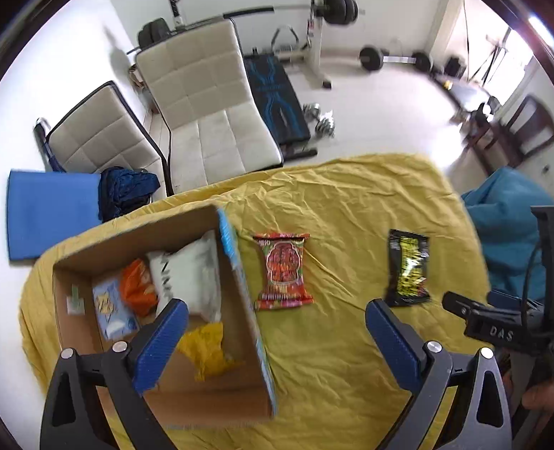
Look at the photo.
Question: Along the viewing direction, how far away is the red snack pack near (282, 273)?
Answer: Around 28.5cm

Question: Estimate the camera's range to the yellow pack near (206, 347).
Answer: Around 23.4cm

Question: How far is the orange pack near (137, 288) from where the picture was taken?
Answer: Around 25.1cm

Question: Find the real distance, not the image one, between point (417, 135) and the white pack near (192, 275).
Answer: Around 165.6cm

Question: Seen from the camera, which is farther off, the light blue pack near (112, 309) or the cardboard box near (246, 308)?
Answer: The light blue pack

Question: Tell me: point (414, 148) or the white pack near (192, 275), which is nearer the camera?
Answer: The white pack near (192, 275)

Question: How far does the camera sit from point (377, 394)?
Answer: Around 23.4cm

